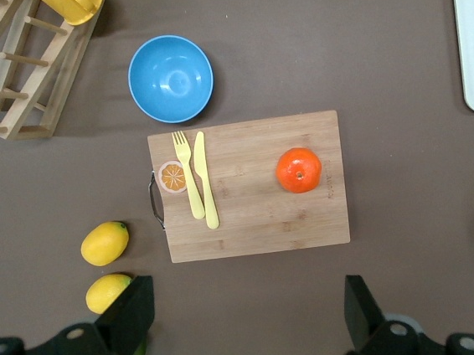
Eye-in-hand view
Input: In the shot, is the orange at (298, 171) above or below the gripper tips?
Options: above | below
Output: above
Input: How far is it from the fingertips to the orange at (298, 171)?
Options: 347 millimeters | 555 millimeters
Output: 347 millimeters
